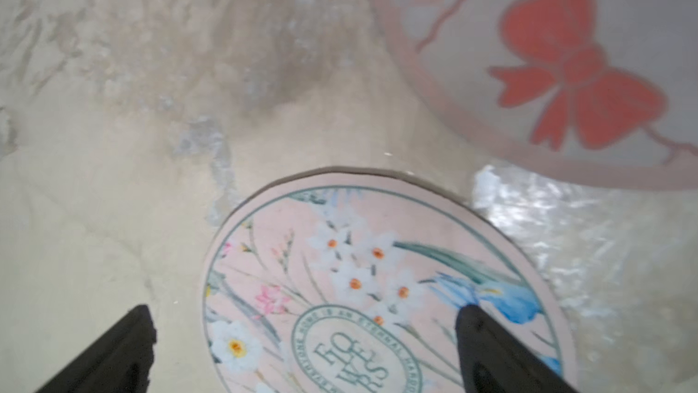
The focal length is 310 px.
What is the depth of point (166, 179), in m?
0.17
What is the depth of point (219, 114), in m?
0.15
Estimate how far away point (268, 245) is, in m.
0.16
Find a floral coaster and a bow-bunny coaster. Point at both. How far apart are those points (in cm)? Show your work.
Floral coaster: pixel (371, 307), depth: about 14.9 cm
Bow-bunny coaster: pixel (565, 17), depth: about 10.1 cm
Gap in the image plane: about 12.2 cm
Depth gap = 14.9 - 10.1 = 4.8 cm
Straight-line distance = sqrt(gap in the image plane^2 + depth gap^2) = sqrt(12.2^2 + 4.8^2) = 13.1 cm
